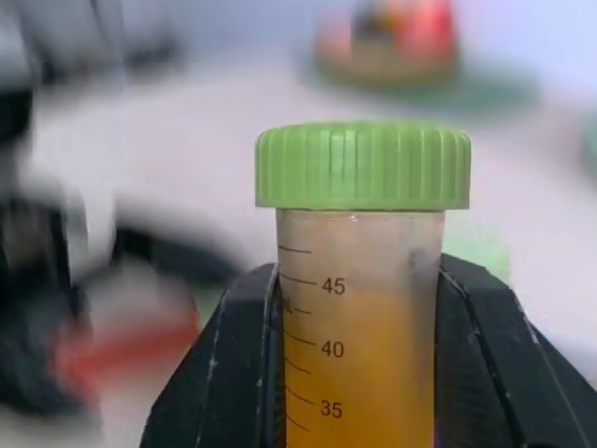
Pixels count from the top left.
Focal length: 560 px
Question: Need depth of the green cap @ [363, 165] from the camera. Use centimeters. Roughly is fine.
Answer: 8 centimeters.

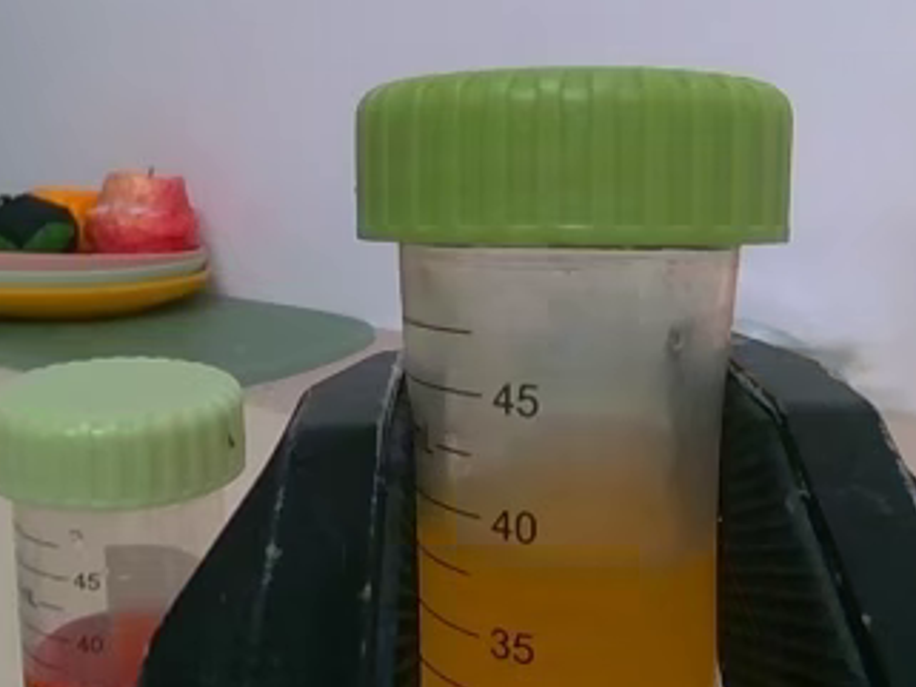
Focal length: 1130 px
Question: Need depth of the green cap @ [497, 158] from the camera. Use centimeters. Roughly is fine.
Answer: 8 centimeters.

